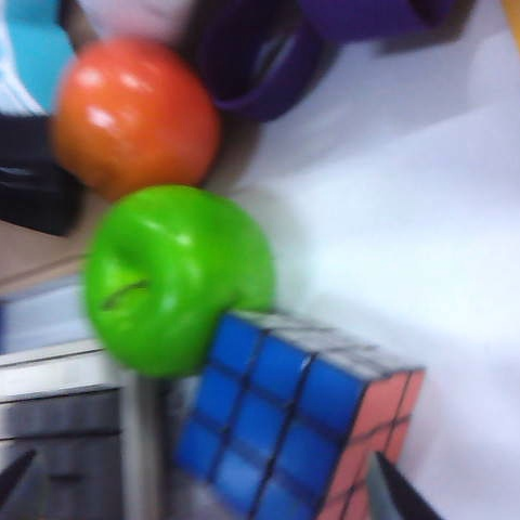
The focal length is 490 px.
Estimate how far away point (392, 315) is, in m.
0.194
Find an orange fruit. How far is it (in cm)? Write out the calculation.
Position in the image: (134, 115)
Endpoints: (52, 131), (211, 100)
Size in the image = √((211 − 52)² + (131 − 100)²) = 162 px
Actual size ≈ 7.2 cm
Depth = focal length × actual size ÷ size in the image = 490 × 7.2 ÷ 162 = 21.8 cm
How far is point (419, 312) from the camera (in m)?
0.188
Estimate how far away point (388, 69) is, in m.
0.211
